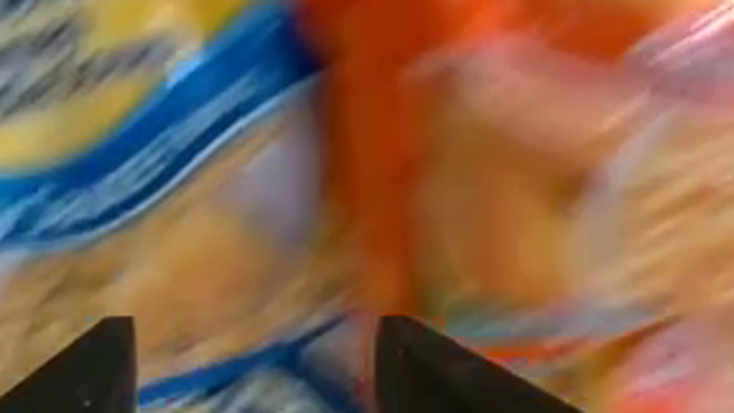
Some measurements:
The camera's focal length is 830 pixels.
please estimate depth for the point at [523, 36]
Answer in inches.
I'd say 6.2in.

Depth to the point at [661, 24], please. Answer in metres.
Around 0.161m.

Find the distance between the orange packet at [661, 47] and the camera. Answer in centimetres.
Its depth is about 16.2cm.

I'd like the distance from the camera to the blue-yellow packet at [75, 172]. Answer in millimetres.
The depth is 178mm.

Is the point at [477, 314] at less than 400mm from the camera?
Yes

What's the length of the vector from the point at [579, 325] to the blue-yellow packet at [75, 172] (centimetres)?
Close to 10.9cm.

